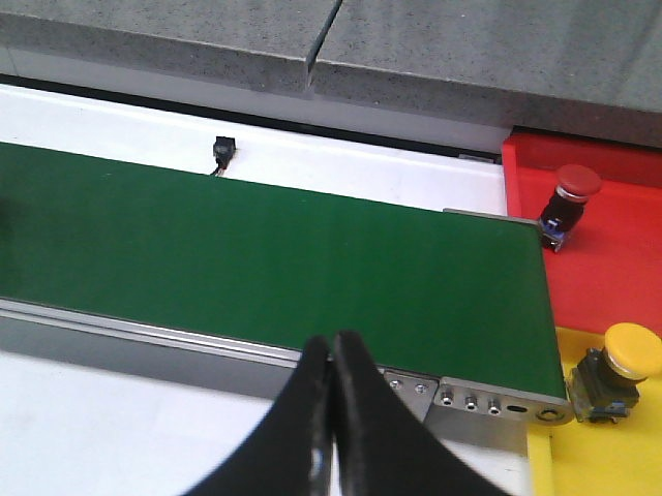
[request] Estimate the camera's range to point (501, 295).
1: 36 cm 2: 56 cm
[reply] 1
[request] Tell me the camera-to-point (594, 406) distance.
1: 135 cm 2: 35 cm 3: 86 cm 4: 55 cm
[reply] 2
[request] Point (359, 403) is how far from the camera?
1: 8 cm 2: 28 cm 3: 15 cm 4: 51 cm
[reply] 1
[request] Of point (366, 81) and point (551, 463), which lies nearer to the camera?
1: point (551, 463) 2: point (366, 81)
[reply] 1
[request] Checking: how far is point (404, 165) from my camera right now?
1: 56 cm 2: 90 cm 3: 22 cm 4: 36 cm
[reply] 1
